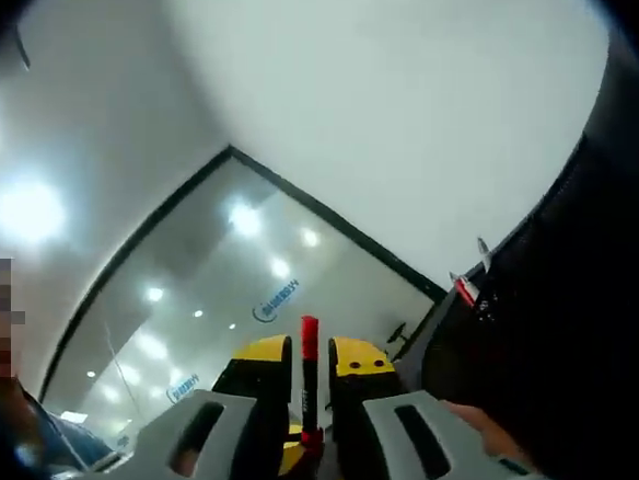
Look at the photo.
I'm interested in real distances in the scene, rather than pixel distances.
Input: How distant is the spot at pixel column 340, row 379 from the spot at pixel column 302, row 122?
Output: Approx. 0.788m.
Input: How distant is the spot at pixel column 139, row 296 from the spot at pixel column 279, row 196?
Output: Approx. 1.035m.
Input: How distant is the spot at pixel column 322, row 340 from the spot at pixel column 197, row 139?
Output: Approx. 1.407m.
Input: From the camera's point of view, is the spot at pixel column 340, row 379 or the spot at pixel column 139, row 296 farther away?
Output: The spot at pixel column 139, row 296.
